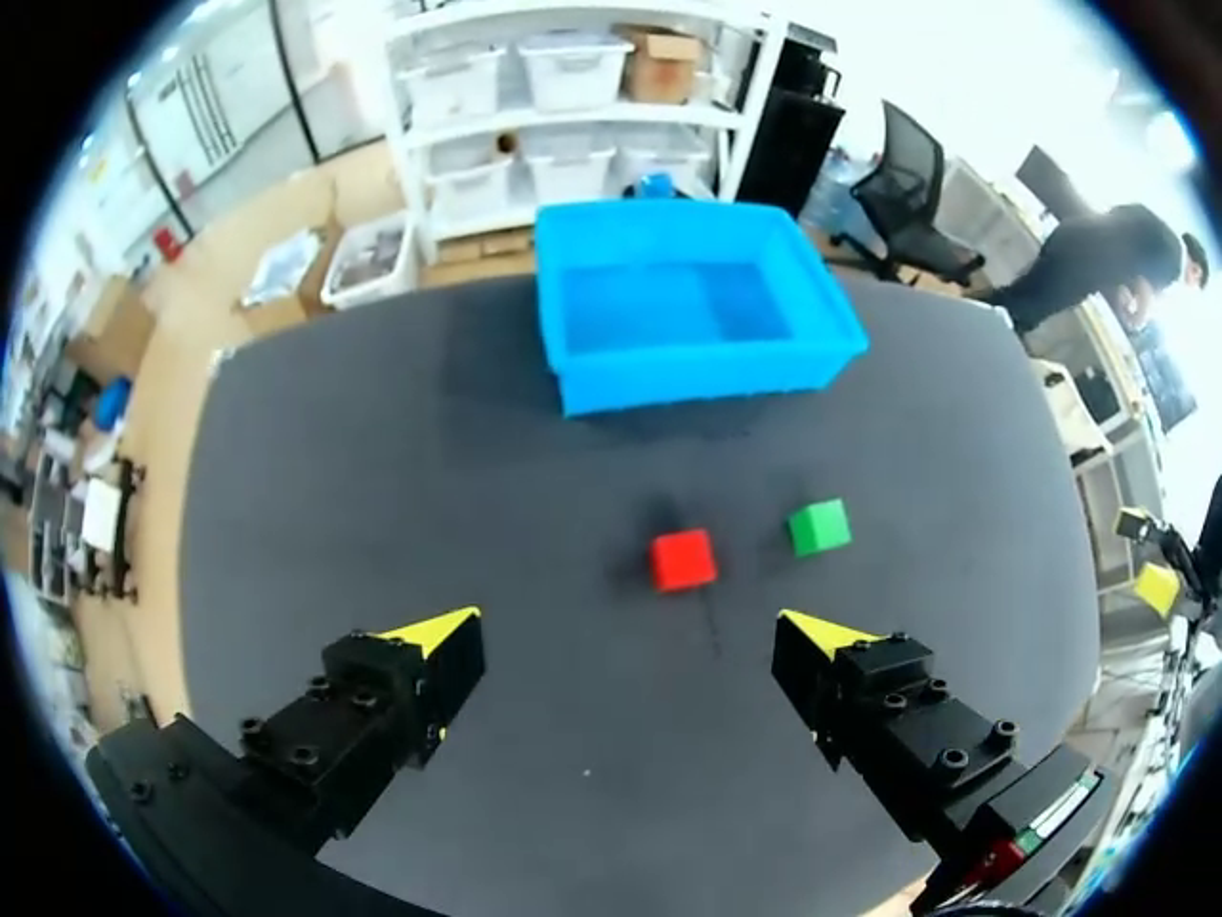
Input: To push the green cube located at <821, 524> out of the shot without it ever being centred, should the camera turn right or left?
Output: left
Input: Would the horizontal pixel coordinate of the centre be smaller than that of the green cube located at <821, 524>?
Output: yes
